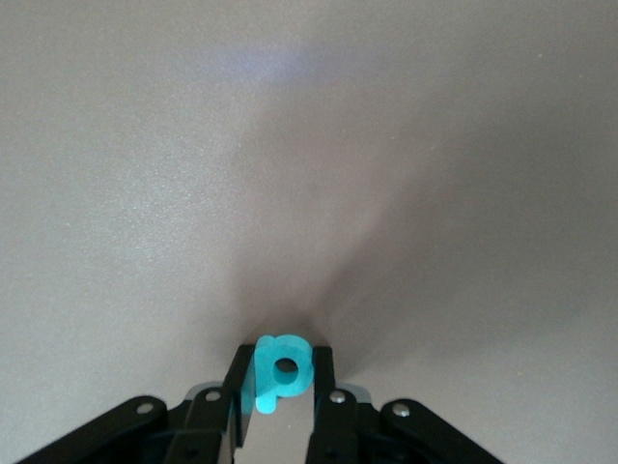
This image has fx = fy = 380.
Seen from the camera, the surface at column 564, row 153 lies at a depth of 13.8 centimeters.
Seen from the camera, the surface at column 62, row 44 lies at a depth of 13.4 centimeters.
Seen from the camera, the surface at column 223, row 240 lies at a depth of 14.9 centimeters.
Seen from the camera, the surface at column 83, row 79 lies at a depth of 13.6 centimeters.
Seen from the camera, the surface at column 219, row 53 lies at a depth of 13.3 centimeters.
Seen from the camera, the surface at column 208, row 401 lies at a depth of 11.5 centimeters.
